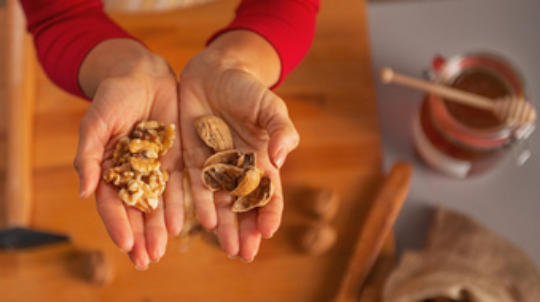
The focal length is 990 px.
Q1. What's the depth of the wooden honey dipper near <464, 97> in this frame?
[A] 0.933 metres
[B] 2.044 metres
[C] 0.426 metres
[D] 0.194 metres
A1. [A] 0.933 metres

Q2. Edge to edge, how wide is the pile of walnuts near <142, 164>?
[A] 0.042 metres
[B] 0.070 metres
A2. [A] 0.042 metres

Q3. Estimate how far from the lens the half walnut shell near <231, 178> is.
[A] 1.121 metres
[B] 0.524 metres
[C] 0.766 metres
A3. [C] 0.766 metres

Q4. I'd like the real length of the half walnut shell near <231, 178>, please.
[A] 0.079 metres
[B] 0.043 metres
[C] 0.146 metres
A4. [B] 0.043 metres

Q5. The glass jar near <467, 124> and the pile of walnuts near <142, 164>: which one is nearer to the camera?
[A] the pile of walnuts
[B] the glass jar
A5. [A] the pile of walnuts

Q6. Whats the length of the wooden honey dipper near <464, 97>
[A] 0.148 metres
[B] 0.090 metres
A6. [A] 0.148 metres

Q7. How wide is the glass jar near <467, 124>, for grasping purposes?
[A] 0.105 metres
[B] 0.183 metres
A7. [A] 0.105 metres

